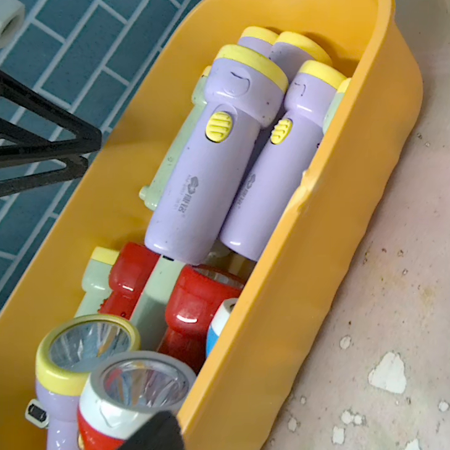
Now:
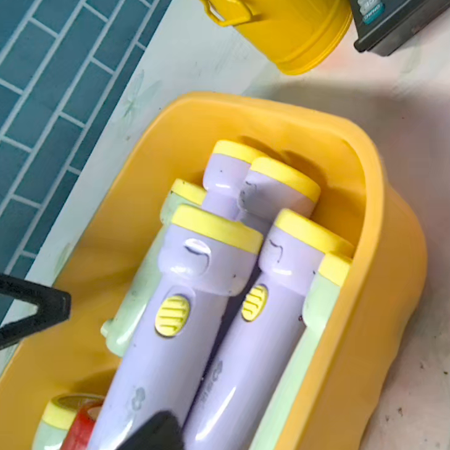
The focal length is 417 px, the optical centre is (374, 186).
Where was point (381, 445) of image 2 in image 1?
out of view
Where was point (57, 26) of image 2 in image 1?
out of view
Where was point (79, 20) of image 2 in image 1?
out of view
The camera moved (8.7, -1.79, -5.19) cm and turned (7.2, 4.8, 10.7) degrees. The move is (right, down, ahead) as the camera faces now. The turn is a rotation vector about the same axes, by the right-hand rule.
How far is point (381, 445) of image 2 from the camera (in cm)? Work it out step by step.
In image 1: out of view, so can't triangulate
Depth: about 19.3 cm
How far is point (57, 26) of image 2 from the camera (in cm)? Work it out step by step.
In image 1: out of view, so can't triangulate
Depth: about 61.1 cm
